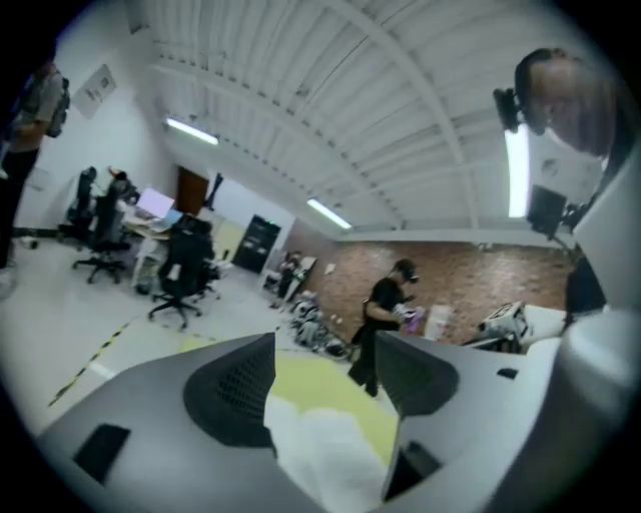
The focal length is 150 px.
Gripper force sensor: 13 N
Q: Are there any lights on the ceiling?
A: Yes, there are long bright lights on the ceiling.
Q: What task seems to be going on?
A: A person in a dark cap seems to be handling something purple, but the exact task isn't clear.
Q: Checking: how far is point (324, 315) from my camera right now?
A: 3.97 meters or so.
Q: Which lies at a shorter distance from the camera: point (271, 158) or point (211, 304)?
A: Point (211, 304) is closest.
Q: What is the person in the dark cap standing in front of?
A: A brick wall.
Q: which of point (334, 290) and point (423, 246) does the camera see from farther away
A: I think point (334, 290).
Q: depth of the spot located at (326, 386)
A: I'd say 0.47 meters.
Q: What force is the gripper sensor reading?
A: The gripper force sensor reads 13 N.
